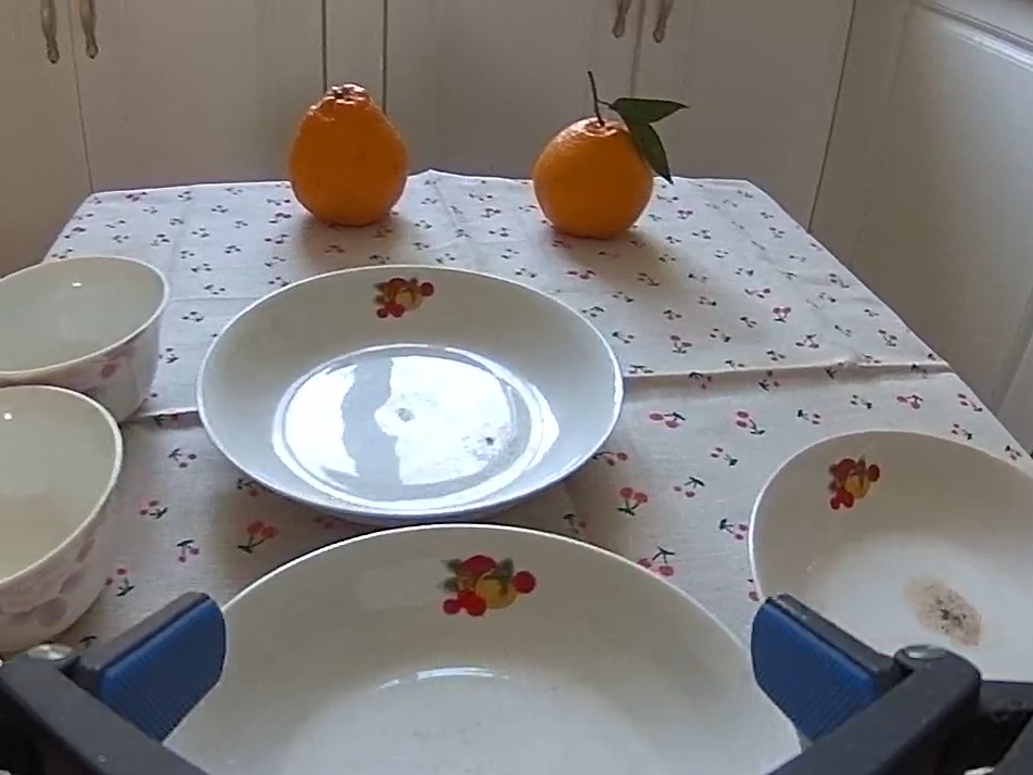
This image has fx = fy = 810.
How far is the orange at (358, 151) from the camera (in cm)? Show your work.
True size ≈ 7.8 cm
Opposite edges: (301, 202), (390, 123)
Size in the image = sqrt((390 - 301)^2 + (202 - 123)^2) = 119 px
Depth = focal length * true size / size in the image = 810 * 7.8 / 119 = 53.1 cm
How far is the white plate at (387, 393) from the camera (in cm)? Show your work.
True size ≈ 17.7 cm
Opposite edges: (198, 393), (621, 393)
Size in the image = 621 - 198 = 423 px
Depth = focal length * true size / size in the image = 810 * 17.7 / 423 = 33.9 cm
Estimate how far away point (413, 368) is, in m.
0.388
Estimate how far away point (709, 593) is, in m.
0.289
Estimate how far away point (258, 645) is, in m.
0.231
